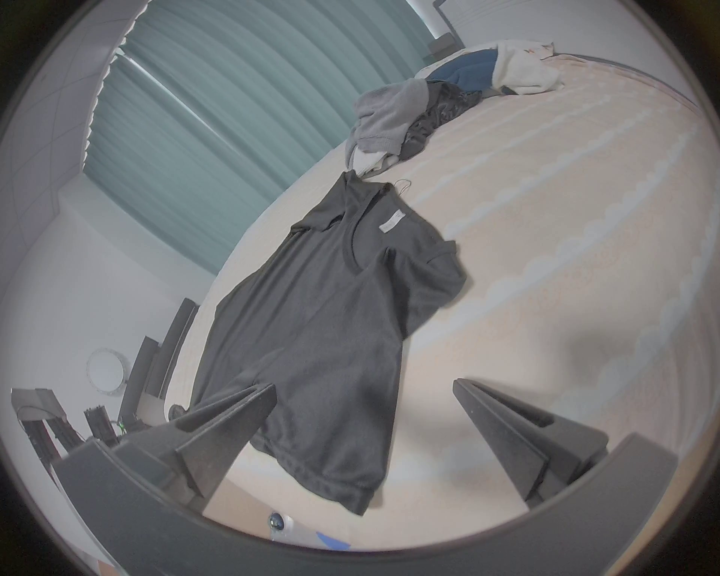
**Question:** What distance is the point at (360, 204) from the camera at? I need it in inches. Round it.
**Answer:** Roughly 11 inches

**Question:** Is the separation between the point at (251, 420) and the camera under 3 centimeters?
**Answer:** Nope

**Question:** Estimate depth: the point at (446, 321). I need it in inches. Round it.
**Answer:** Roughly 5 inches

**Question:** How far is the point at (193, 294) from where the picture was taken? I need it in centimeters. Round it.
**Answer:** Roughly 197 centimeters

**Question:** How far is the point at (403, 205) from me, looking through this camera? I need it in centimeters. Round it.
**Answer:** Roughly 22 centimeters

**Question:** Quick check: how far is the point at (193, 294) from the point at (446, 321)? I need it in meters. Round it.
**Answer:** Roughly 2.81 meters

